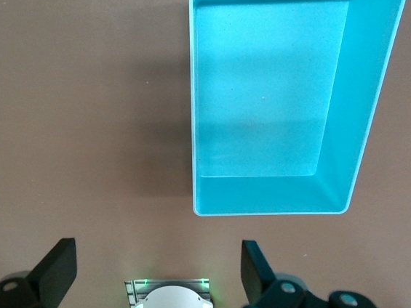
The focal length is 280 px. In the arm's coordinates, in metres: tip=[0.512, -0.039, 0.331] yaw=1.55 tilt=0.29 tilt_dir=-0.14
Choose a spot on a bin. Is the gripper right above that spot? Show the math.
Bin: pixel (265, 100)
Going straight down, the gripper lands at: (177, 102)
Offset right in the picture ≈ 0.145 m
Offset up in the picture ≈ 0.002 m
Picture right, in the arm's axes = (cos(yaw), sin(yaw)) = (cos(1.55), sin(1.55)) = (0.021, 1.000)
Picture up, in the arm's axes = (-sin(yaw), cos(yaw)) = (-1.000, 0.021)
Move = offset right * picture right + offset up * picture up = 0.145 * (0.021, 1.000) + 0.002 * (-1.000, 0.021) = (0.001, 0.145) m
Target = tip + move = (0.512, -0.039) + (0.001, 0.145) = (0.513, 0.106) m
Length of the move = sqrt(0.001^2 + 0.145^2) = 0.145 m
Lined up (within 0.02 m)? 0.145 >= 0.02, so no
